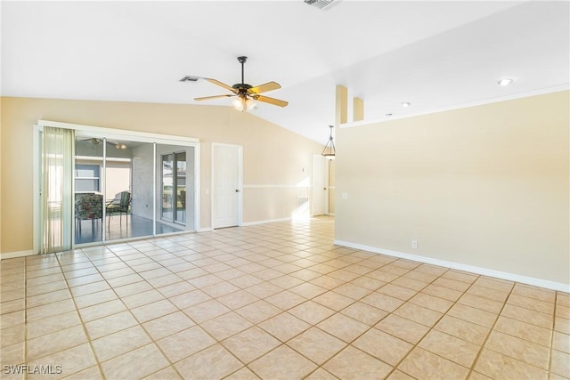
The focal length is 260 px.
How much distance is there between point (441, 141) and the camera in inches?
160

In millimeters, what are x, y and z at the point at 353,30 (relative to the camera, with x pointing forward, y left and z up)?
(3191, -830, 1942)

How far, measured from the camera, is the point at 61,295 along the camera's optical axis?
294 centimetres

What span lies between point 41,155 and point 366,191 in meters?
5.79

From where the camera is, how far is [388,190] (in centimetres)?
466

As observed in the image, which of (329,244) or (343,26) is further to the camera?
(329,244)

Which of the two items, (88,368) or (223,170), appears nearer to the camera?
(88,368)

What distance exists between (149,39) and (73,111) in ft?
9.16

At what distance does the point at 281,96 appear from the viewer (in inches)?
232

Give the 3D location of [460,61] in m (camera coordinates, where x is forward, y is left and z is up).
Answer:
(3.79, -2.53, 1.85)

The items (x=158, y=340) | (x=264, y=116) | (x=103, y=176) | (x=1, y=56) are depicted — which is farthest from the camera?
(x=264, y=116)

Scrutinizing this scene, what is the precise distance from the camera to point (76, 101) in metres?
4.80

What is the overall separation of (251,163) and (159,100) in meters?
2.92

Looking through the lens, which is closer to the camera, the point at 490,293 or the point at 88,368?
the point at 88,368

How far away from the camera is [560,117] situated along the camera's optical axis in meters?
3.15

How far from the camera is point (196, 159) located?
256 inches

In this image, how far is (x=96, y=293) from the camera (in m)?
3.02

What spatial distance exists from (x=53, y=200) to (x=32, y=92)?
179 centimetres

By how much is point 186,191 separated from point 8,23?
4556mm

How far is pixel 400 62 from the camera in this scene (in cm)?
396

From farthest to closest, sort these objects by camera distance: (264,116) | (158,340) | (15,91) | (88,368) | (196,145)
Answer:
1. (264,116)
2. (196,145)
3. (15,91)
4. (158,340)
5. (88,368)

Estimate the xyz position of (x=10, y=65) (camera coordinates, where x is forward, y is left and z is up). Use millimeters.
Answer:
(3244, 3402, 1544)

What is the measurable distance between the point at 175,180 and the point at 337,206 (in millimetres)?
4166
